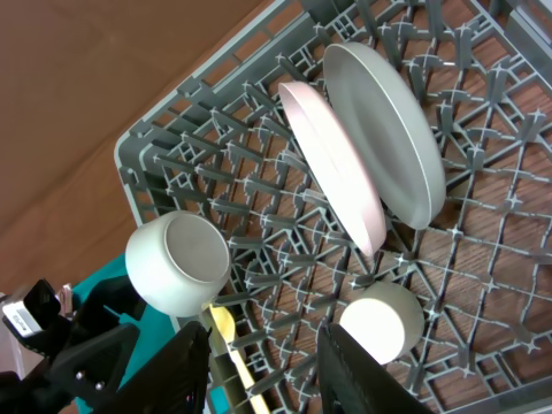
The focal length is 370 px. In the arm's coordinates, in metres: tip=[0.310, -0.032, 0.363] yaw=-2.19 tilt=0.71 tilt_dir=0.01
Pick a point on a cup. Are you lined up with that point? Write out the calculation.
Cup: at (383, 320)
Going straight down, the gripper lands at: (407, 275)
Offset right in the image ~ -0.011 m
Offset up in the image ~ -0.033 m
Image right, in the arm's axes = (cos(yaw), sin(yaw)) = (cos(-2.19), sin(-2.19)) = (-0.580, -0.814)
Image up, in the arm's axes = (-sin(yaw), cos(yaw)) = (0.814, -0.580)
Move = offset right * image right + offset up * image up = -0.011 * (-0.580, -0.814) + (-0.033) * (0.814, -0.580) = (-0.020, 0.028) m
New position = tip + move = (0.310, -0.032) + (-0.020, 0.028) = (0.290, -0.004) m
Length of the move = sqrt((-0.020)**2 + 0.028**2) = 0.034 m
Lined up (within 0.02 m)? 0.034 >= 0.02, so no
